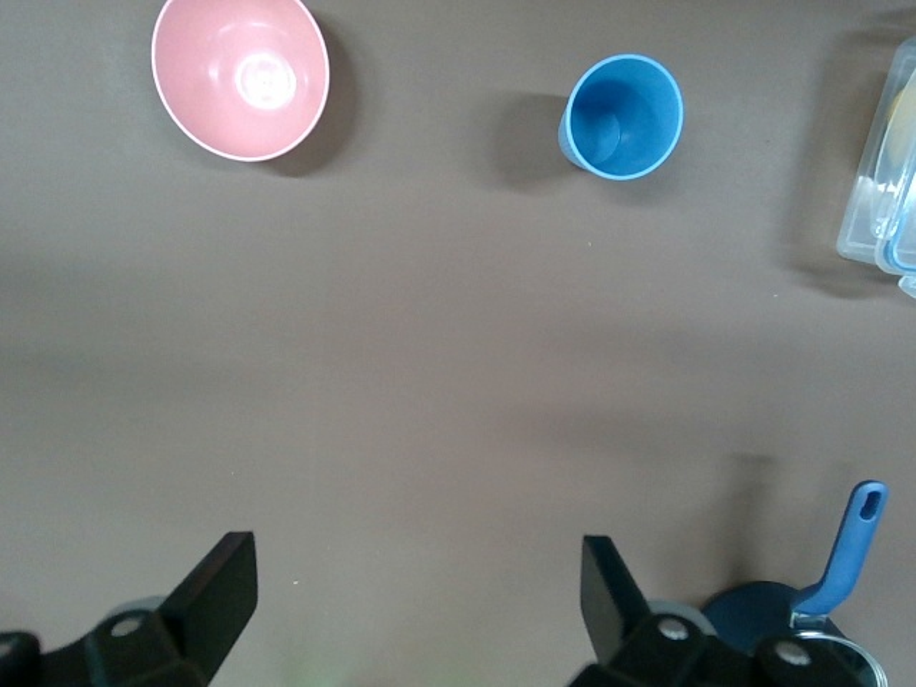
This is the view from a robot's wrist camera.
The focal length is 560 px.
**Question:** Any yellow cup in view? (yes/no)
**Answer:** no

**Question:** At which pixel can you see the blue cup, and how far away, in cm? Write "unknown" for anything that's not in the picture.
**Answer:** x=623, y=116, 47.8 cm

